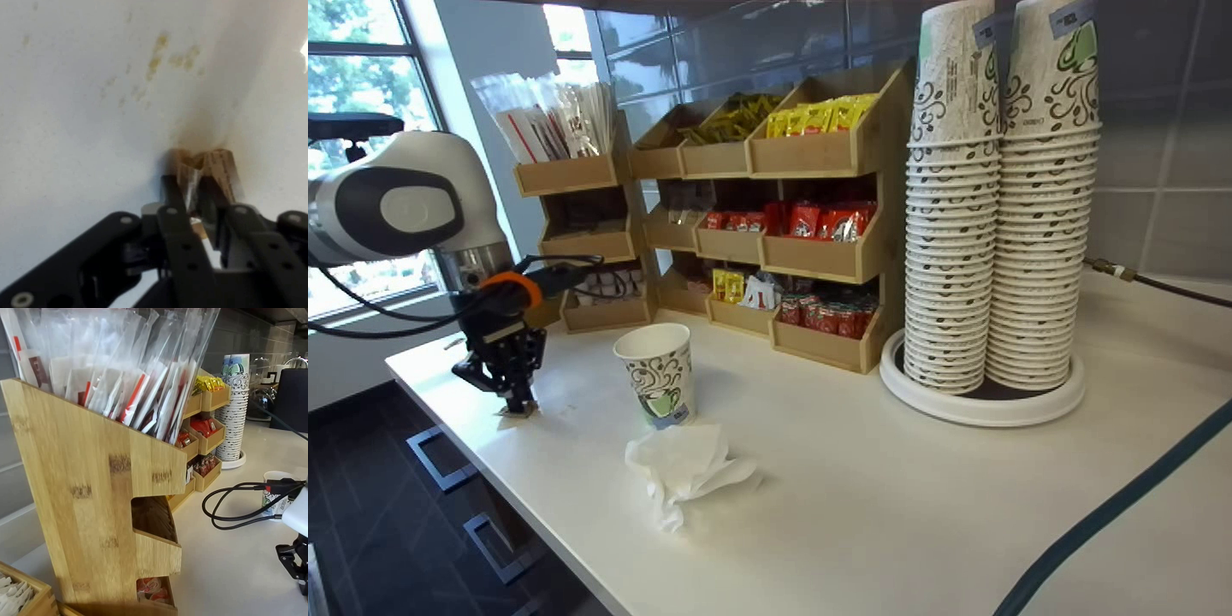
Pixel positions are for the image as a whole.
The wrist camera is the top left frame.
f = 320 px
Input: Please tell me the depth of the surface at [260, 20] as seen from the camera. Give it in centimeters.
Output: roughly 15.3 cm
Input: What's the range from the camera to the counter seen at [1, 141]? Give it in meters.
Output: roughly 0.154 m
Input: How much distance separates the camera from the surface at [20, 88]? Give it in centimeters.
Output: roughly 14.8 cm
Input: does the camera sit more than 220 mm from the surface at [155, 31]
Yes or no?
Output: no
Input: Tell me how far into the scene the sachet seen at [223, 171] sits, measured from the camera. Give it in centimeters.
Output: roughly 16.0 cm
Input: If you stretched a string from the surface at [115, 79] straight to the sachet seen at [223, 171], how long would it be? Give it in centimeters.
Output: roughly 6.8 cm
